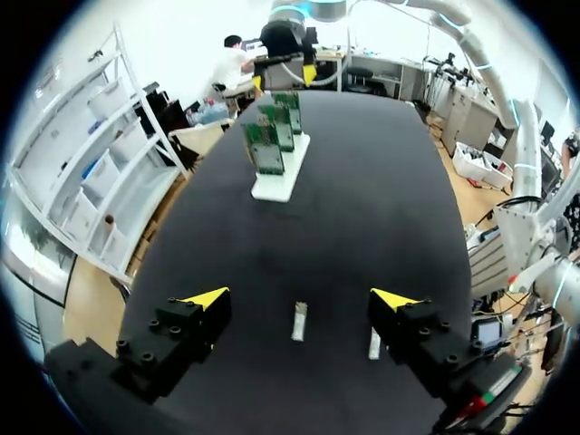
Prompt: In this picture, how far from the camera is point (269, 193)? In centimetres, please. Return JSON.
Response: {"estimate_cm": 38}

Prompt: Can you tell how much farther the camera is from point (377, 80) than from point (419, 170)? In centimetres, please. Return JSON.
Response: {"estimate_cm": 153}

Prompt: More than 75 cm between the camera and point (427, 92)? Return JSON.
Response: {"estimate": true}

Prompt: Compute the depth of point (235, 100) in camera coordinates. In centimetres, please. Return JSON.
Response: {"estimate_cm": 205}

